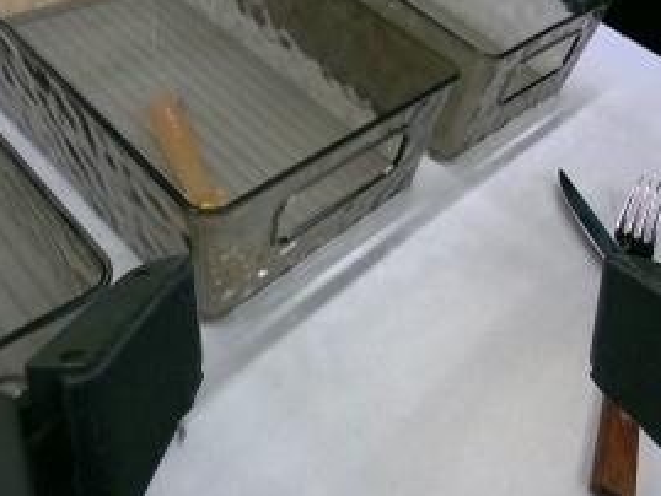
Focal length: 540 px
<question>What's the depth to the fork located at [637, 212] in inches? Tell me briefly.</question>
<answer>The depth is 12.8 inches.</answer>
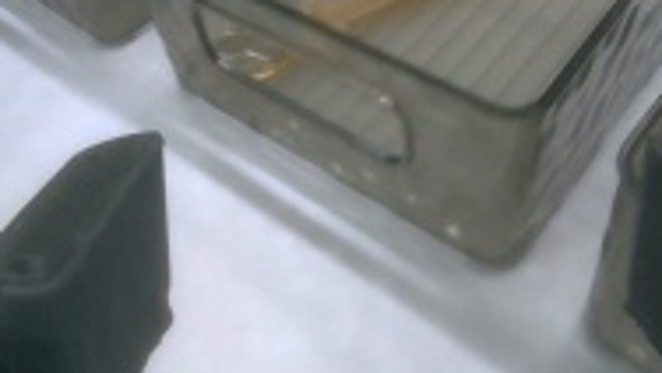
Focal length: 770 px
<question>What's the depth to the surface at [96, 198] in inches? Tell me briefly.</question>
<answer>The depth is 3.2 inches.</answer>
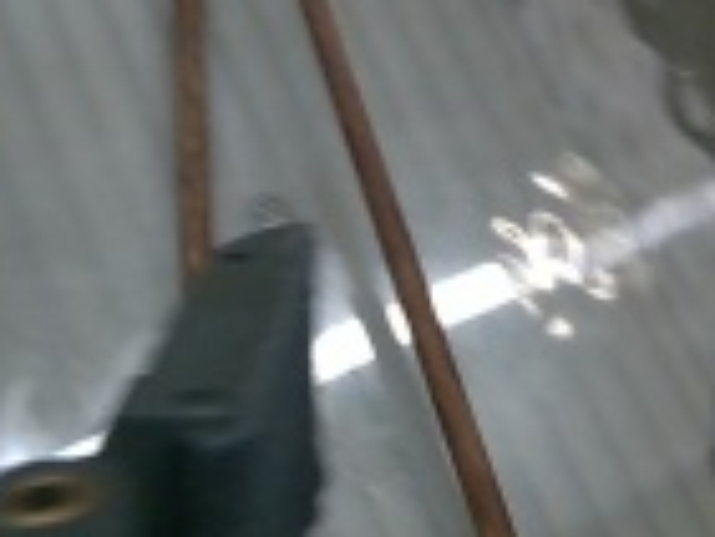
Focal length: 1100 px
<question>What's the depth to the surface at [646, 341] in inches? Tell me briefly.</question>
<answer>The depth is 9.1 inches.</answer>
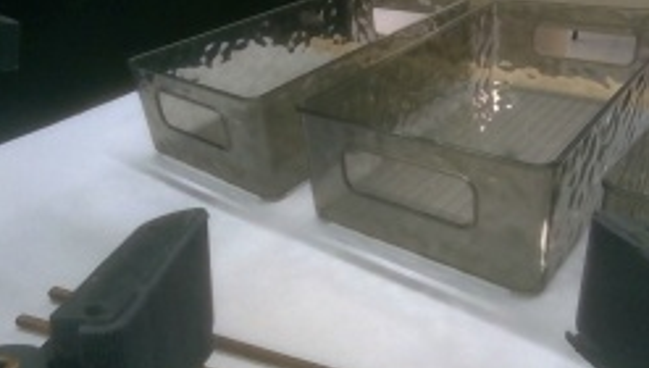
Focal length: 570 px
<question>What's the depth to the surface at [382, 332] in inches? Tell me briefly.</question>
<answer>The depth is 10.9 inches.</answer>
